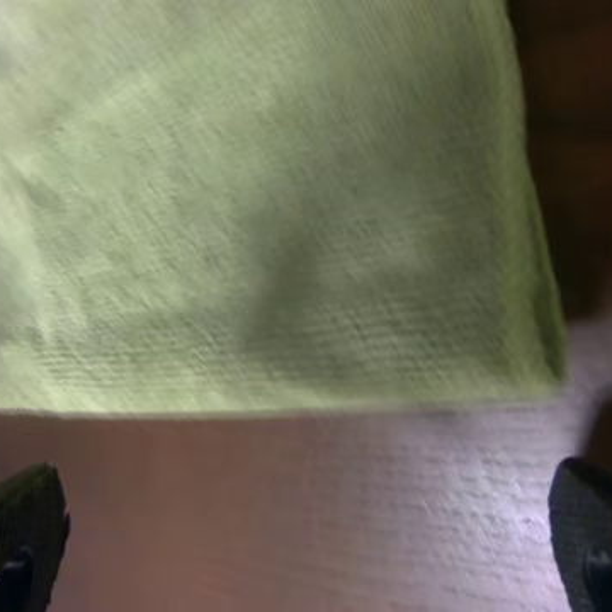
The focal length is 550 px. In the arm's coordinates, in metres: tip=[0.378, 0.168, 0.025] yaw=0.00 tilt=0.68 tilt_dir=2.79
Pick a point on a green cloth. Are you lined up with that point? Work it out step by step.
Green cloth: pixel (218, 215)
Where the gripper would land, going straight down: (397, 432)
Error right in the picture ~ -0.047 m
Error up in the picture ~ 0.046 m
Picture right, in the arm's axes = (cos(yaw), sin(yaw)) = (cos(0.00), sin(0.00)) = (1.000, 0.000)
Picture up, in the arm's axes = (-sin(yaw), cos(yaw)) = (0.000, 1.000)
Move = error right * picture right + error up * picture up = -0.047 * (1.000, 0.000) + 0.046 * (0.000, 1.000) = (-0.047, 0.046) m
Goal = tip + move = (0.378, 0.168) + (-0.047, 0.046) = (0.331, 0.214) m
Length of the move = sqrt((-0.047)**2 + 0.046**2) = 0.066 m
Lined up (within 0.02 m)? 0.066 >= 0.02, so no
